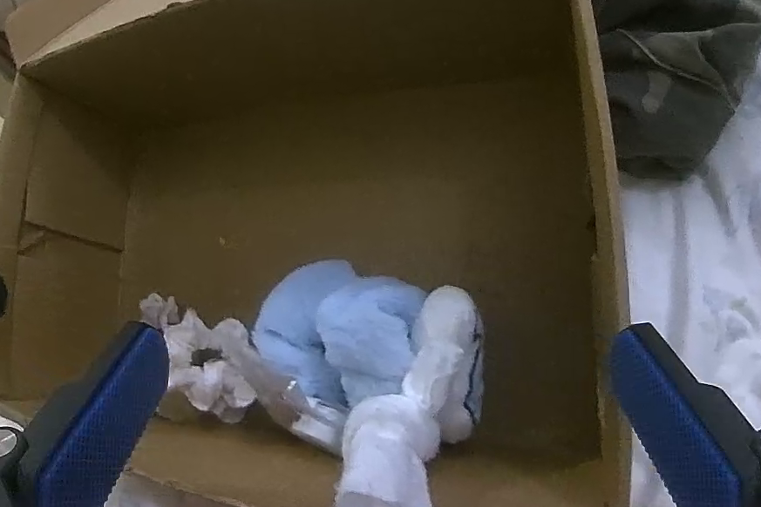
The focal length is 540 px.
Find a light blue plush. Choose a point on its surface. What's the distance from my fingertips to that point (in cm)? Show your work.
Where the fingertips would meet: pixel (397, 325), depth ≈ 12.9 cm
Light blue plush: pixel (365, 321), depth ≈ 18.8 cm
Forward = object depth - fingertip depth = 18.8 - 12.9 = 5.9 cm
Right of the fingertips ≈ -1.1 cm
Down from the fingertips ≈ 1.5 cm
Total distance = √(forward² + right² + down²) = √(5.9² + (-1.1)² + 1.5²) = 6.2 cm
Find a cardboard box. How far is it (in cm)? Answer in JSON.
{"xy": [370, 78], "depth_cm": 26.5}
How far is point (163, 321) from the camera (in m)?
0.26
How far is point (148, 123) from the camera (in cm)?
31.7
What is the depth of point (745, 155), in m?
0.23
